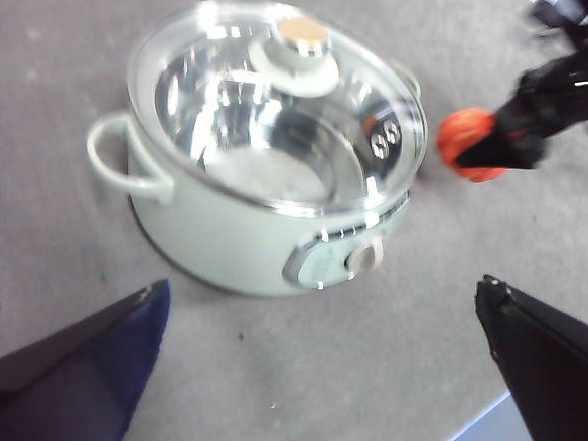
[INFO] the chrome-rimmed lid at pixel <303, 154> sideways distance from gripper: Left by 2.4 centimeters
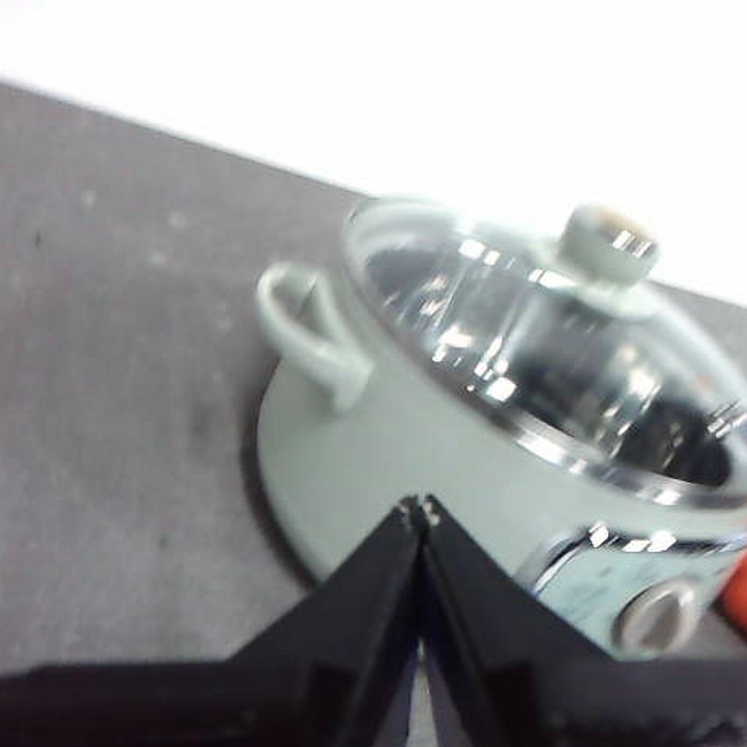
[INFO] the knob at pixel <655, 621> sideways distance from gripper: Right by 9.5 centimeters
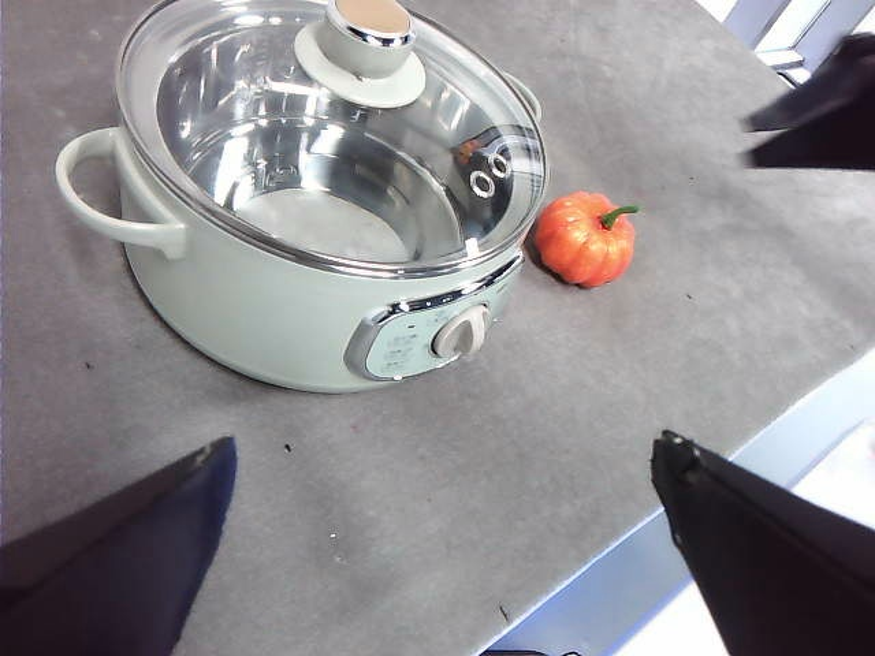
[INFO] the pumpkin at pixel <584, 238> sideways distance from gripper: Right by 11.2 centimeters
